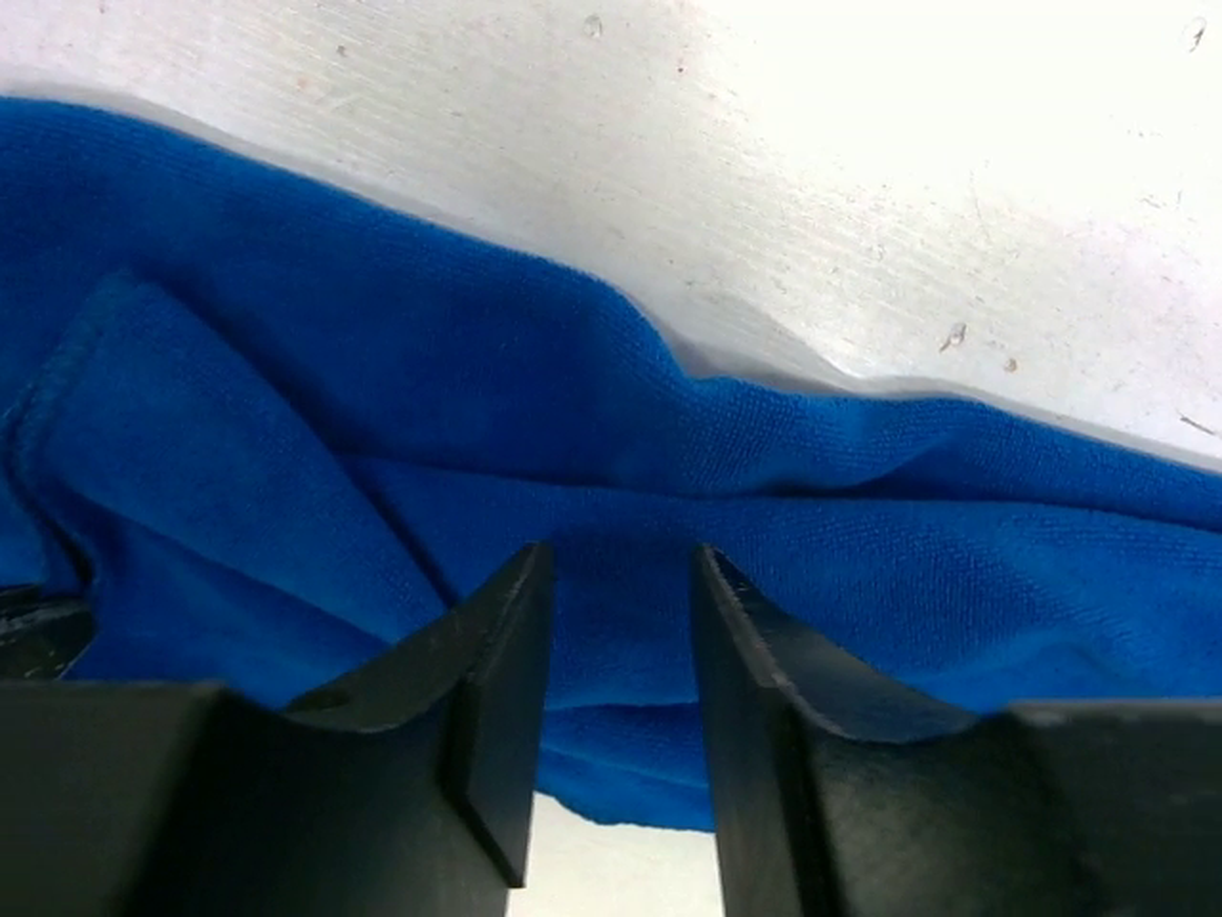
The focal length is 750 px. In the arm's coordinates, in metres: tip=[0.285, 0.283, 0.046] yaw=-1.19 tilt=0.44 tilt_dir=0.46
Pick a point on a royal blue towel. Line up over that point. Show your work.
Royal blue towel: at (294, 405)
Where the gripper would land: (622, 529)
Error right in the picture ≈ -0.073 m
Error up in the picture ≈ 0.023 m
Picture right, in the arm's axes = (cos(yaw), sin(yaw)) = (cos(-1.19), sin(-1.19)) = (0.372, -0.928)
Picture up, in the arm's axes = (-sin(yaw), cos(yaw)) = (0.928, 0.372)
Move = error right × picture right + error up × picture up = -0.073 × (0.372, -0.928) + 0.023 × (0.928, 0.372) = (-0.006, 0.076) m
New position = tip + move = (0.285, 0.283) + (-0.006, 0.076) = (0.279, 0.359) m
Distance to move = √((-0.006)² + 0.076²) = 0.076 m
Lined up already (within 0.02 m)? 0.076 ≥ 0.02, so no
